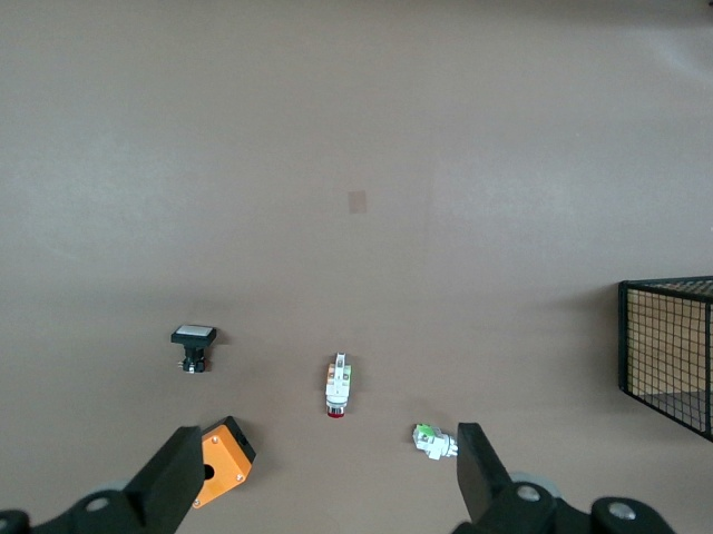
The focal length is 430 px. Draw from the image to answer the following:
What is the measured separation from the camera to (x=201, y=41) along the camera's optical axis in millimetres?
559

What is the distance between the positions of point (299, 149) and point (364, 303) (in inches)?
8.82

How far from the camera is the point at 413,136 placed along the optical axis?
1.882 ft

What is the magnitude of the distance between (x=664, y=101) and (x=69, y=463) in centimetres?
96.0

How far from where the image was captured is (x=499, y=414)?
0.608 metres

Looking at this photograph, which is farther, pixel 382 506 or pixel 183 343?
pixel 382 506

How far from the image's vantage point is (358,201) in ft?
1.903

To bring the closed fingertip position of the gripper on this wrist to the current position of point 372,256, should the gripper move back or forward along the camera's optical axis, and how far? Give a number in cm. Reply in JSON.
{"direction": "forward", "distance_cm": 42.2}

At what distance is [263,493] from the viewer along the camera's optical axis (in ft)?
2.010

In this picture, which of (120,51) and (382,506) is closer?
(120,51)

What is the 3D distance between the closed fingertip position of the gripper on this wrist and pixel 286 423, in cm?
47.5

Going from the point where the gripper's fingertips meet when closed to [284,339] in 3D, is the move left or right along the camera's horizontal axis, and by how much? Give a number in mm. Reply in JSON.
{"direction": "left", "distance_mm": 93}

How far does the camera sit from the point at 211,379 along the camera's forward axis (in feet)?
1.963

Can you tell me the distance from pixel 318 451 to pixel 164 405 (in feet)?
0.737

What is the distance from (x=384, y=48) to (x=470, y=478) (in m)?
0.560

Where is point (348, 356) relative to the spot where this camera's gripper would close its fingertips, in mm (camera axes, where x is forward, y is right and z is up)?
(434, -6, -55)

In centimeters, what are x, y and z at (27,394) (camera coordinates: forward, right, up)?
(59.6, -46.3, -17.1)

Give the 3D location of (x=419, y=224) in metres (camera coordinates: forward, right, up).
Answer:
(0.584, 0.080, 0.064)

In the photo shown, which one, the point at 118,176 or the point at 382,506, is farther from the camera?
the point at 382,506

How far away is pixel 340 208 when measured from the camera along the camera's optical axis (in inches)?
22.85

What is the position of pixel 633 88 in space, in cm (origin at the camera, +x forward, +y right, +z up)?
(57.2, 36.5, 24.5)

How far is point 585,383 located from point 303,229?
0.449 metres

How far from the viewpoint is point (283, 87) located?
56.6 cm

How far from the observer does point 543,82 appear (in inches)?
22.43

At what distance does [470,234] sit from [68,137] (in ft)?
1.809
